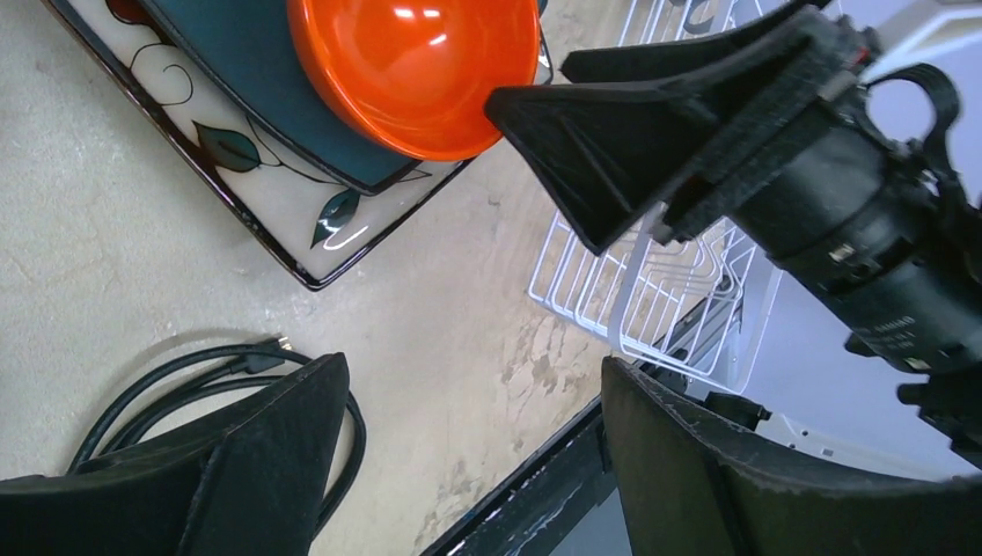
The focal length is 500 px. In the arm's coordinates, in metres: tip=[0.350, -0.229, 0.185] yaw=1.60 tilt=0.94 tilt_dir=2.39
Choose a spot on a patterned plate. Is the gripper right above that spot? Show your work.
Patterned plate: at (319, 225)
Where the gripper would land: (260, 272)
Offset right in the image ≈ 0.014 m
Offset up in the image ≈ 0.029 m
Image right, in the arm's axes = (cos(yaw), sin(yaw)) = (cos(1.60), sin(1.60)) = (-0.029, 1.000)
Image up, in the arm's axes = (-sin(yaw), cos(yaw)) = (-1.000, -0.029)
Move = offset right · image right + offset up · image up = 0.014 · (-0.029, 1.000) + 0.029 · (-1.000, -0.029) = (-0.029, 0.013) m
Goal = tip + move = (0.350, -0.229) + (-0.029, 0.013) = (0.321, -0.216) m
Length of the move = √((-0.029)² + 0.013²) = 0.032 m
Lined up (within 0.02 m)? 0.032 ≥ 0.02, so no
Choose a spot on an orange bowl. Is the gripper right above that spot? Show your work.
Orange bowl: at (407, 60)
Where the gripper would land: (260, 272)
Offset right in the image ≈ 0.043 m
Offset up in the image ≈ 0.102 m
Image right, in the arm's axes = (cos(yaw), sin(yaw)) = (cos(1.60), sin(1.60)) = (-0.029, 1.000)
Image up, in the arm's axes = (-sin(yaw), cos(yaw)) = (-1.000, -0.029)
Move = offset right · image right + offset up · image up = 0.043 · (-0.029, 1.000) + 0.102 · (-1.000, -0.029) = (-0.103, 0.040) m
Goal = tip + move = (0.350, -0.229) + (-0.103, 0.040) = (0.247, -0.189) m
Length of the move = √((-0.103)² + 0.040²) = 0.110 m
Lined up (within 0.02 m)? 0.110 ≥ 0.02, so no
